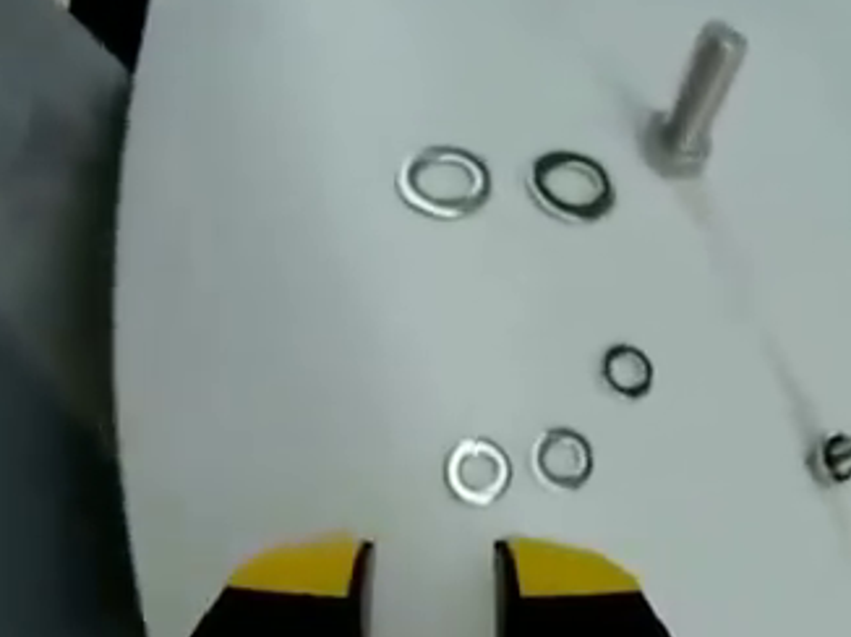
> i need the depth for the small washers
About 150 millimeters.
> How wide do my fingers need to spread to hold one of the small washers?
About 19 millimeters.
